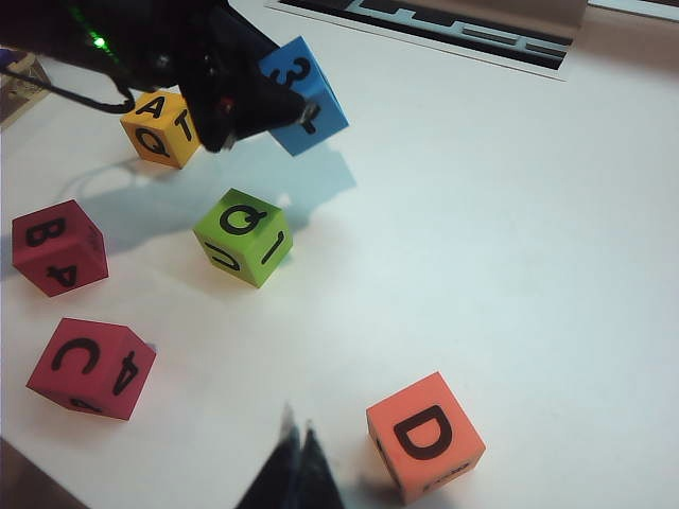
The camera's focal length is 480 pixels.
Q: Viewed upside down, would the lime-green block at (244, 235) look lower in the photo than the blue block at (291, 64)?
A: no
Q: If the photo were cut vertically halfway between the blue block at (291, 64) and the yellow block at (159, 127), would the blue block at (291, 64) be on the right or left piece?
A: right
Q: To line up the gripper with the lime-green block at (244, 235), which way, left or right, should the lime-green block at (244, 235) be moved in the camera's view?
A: right
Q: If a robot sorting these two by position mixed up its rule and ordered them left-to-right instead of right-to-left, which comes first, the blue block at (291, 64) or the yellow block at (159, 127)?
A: the yellow block
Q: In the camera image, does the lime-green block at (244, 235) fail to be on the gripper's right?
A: yes
